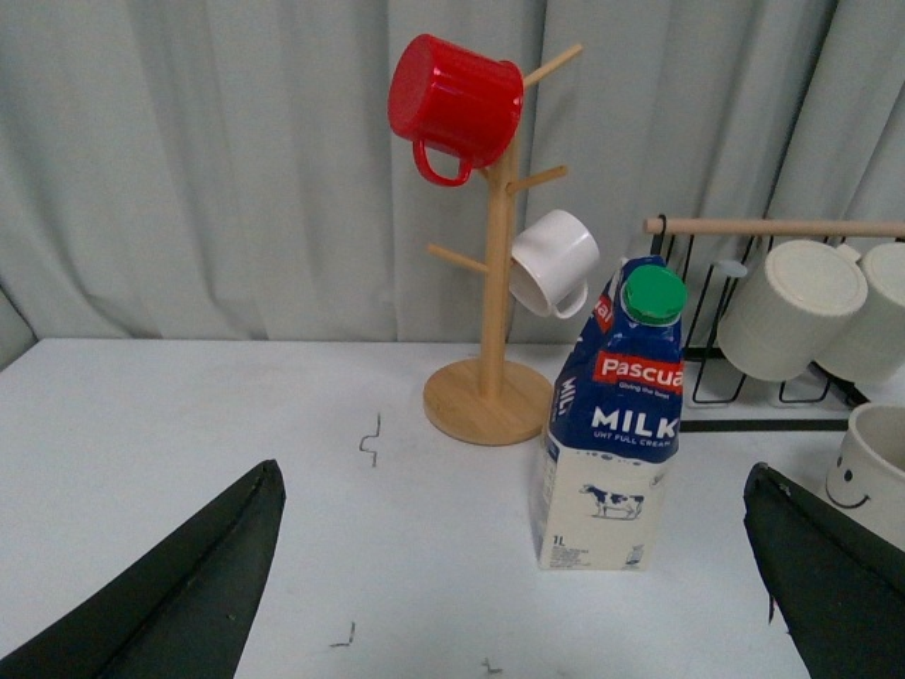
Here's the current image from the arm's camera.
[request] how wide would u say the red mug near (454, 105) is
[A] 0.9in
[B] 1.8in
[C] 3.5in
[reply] C
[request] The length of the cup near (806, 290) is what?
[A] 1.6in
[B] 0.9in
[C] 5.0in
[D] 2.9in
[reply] C
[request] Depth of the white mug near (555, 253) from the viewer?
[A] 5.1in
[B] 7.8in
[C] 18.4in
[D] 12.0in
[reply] C
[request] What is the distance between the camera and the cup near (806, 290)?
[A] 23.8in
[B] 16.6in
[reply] B
